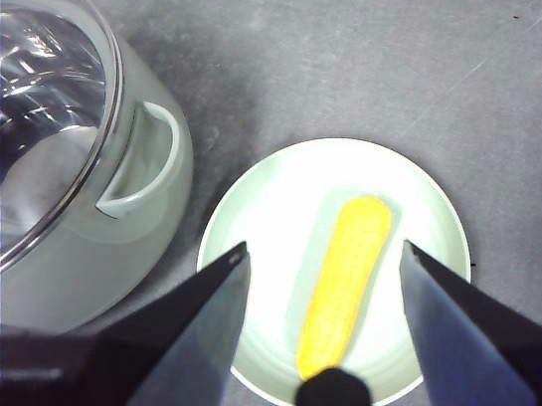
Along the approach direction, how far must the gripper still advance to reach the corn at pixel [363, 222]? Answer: 0.171 meters more.
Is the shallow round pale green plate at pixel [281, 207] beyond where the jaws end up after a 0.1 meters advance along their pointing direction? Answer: Yes.
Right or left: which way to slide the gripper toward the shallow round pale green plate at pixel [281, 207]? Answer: Easy: left.
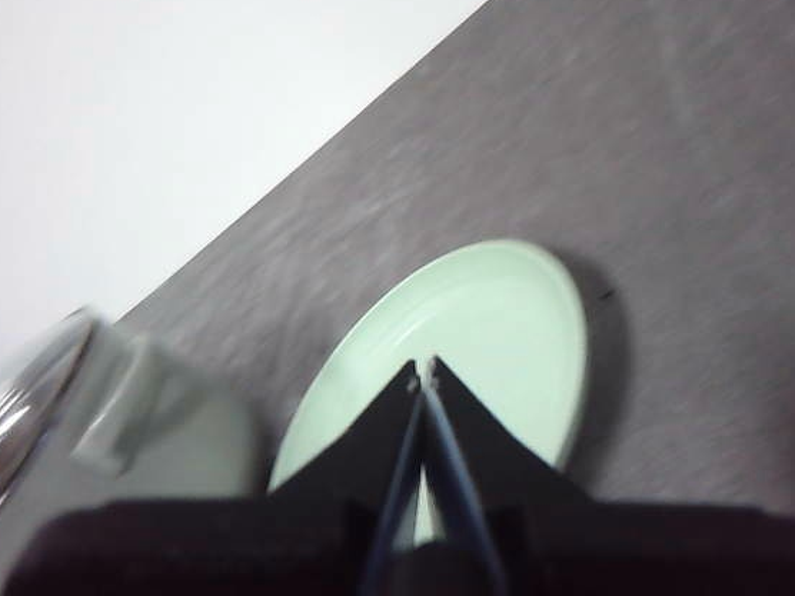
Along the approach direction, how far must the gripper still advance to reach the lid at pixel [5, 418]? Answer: 0.269 meters more.
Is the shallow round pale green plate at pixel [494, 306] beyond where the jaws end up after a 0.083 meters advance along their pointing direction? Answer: Yes.
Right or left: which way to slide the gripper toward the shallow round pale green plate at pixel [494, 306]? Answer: Easy: right.
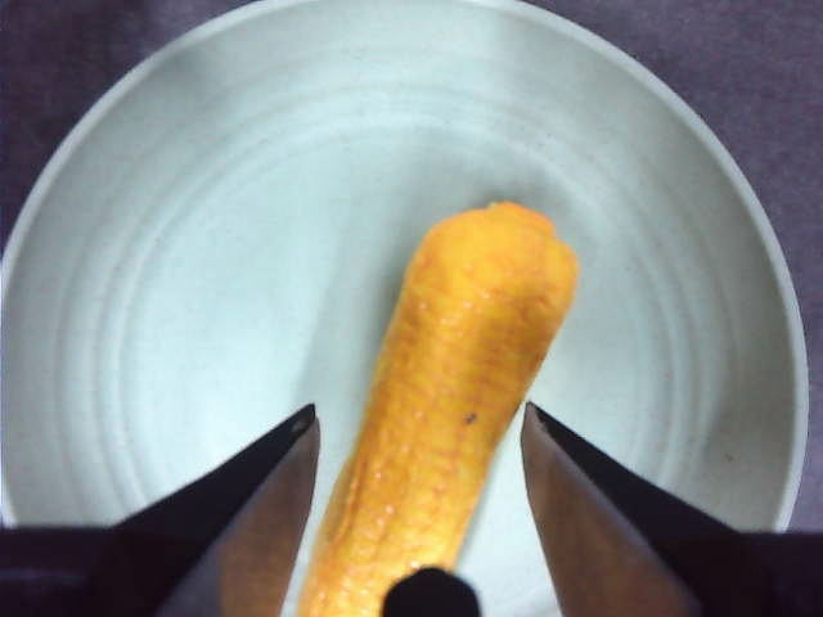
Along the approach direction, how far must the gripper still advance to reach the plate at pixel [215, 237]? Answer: 0.043 meters more.
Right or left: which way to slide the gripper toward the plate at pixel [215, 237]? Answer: Easy: left.
